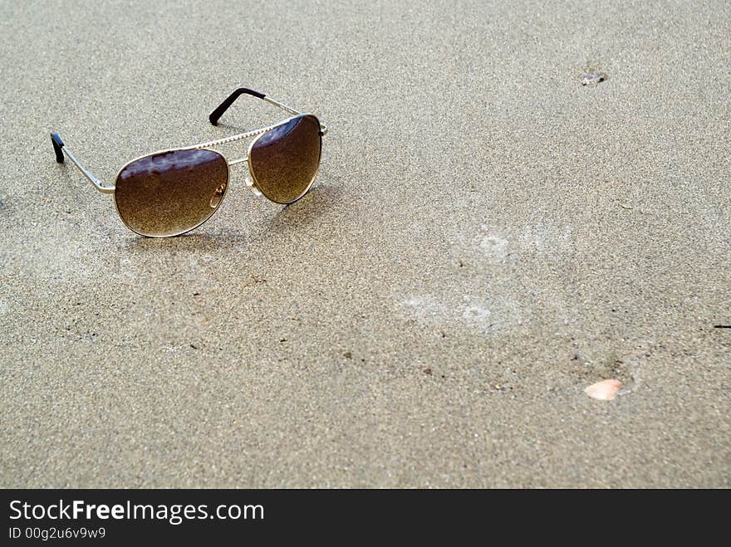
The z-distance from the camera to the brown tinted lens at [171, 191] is 0.614m.
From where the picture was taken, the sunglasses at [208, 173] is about 0.621m away.
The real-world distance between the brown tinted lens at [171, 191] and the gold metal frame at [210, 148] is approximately 0.032m.
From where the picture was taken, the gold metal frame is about 0.622m away.
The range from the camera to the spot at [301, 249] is 0.604m.
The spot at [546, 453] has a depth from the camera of 0.496m.
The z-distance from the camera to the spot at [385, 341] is 0.546m.
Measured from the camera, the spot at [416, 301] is 0.567m away.
